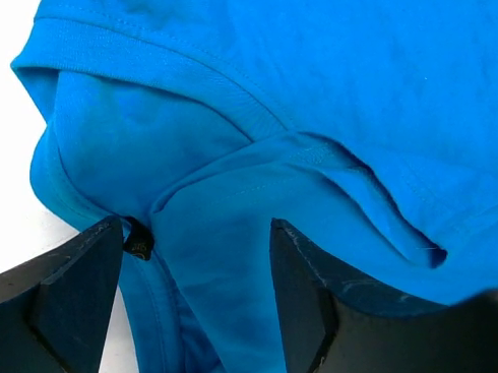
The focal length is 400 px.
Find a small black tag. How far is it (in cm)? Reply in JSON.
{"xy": [138, 244], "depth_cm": 16.5}
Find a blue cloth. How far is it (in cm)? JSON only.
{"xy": [341, 86], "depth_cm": 17.4}
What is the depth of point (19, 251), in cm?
17.7
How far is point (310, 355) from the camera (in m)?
0.09
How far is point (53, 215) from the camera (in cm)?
17.6
